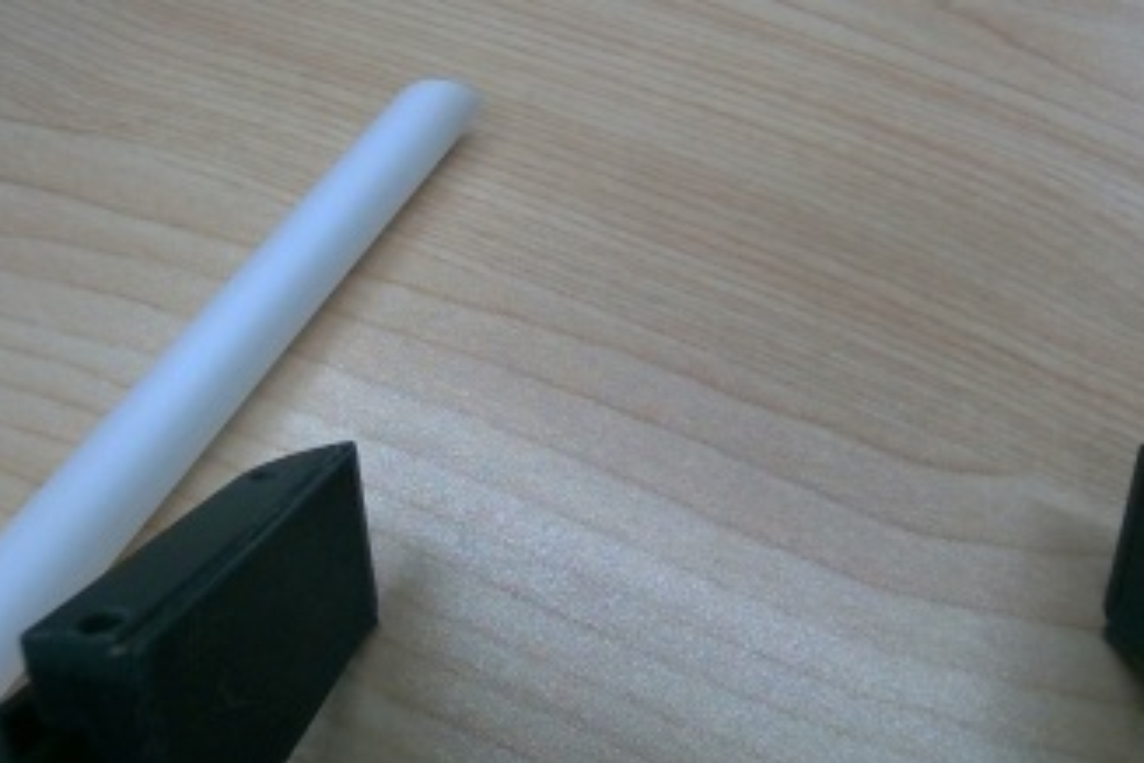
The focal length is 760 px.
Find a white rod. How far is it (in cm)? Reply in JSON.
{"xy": [82, 516], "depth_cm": 8.4}
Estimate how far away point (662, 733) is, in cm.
9.2
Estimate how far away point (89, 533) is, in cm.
8.4
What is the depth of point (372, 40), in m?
0.146
